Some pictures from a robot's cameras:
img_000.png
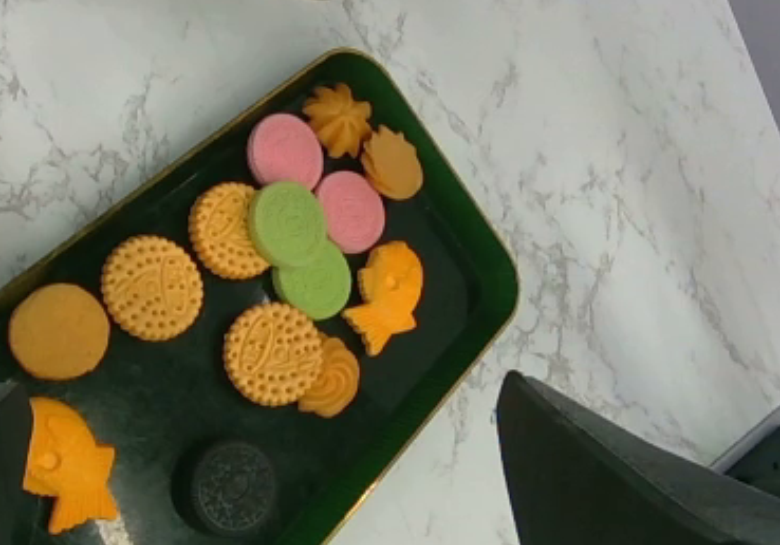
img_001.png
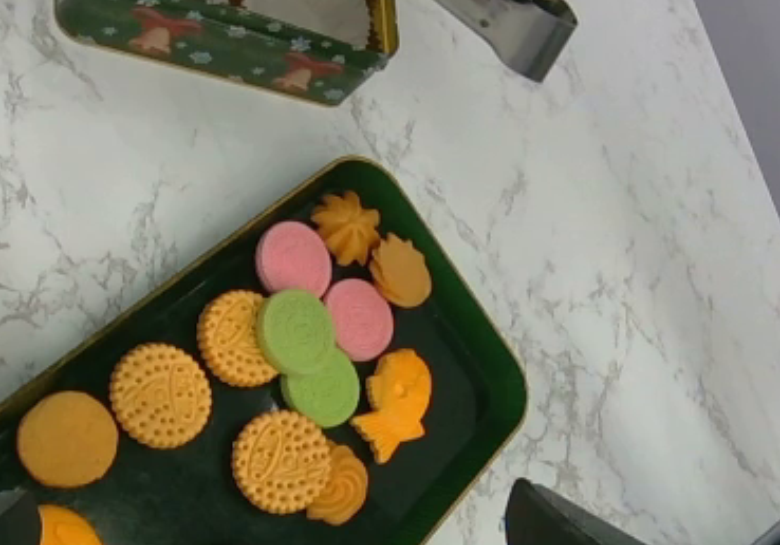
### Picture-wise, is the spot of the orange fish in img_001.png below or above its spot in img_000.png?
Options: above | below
below

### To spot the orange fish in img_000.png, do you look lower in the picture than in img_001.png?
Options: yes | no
no

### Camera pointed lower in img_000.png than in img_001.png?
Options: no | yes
yes

